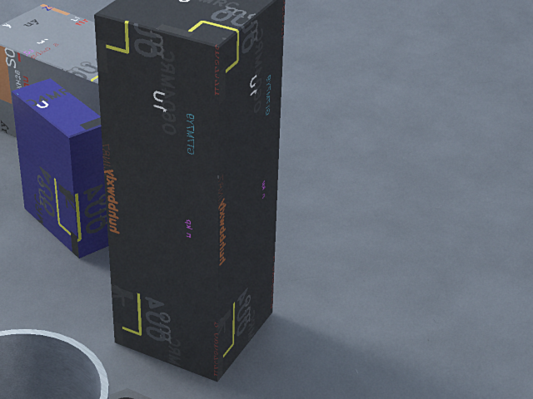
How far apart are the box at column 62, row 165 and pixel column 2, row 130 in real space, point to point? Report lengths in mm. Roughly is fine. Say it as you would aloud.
one hundred sixty-three millimetres

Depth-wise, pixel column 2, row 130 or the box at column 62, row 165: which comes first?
the box at column 62, row 165

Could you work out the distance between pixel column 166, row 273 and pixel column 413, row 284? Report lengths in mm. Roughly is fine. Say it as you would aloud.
one hundred seventy-one millimetres

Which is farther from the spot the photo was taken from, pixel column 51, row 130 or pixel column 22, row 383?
pixel column 51, row 130

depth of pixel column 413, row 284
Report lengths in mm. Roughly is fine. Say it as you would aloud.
six hundred ninety-three millimetres

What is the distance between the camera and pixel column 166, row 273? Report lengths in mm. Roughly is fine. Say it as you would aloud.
five hundred ninety-four millimetres

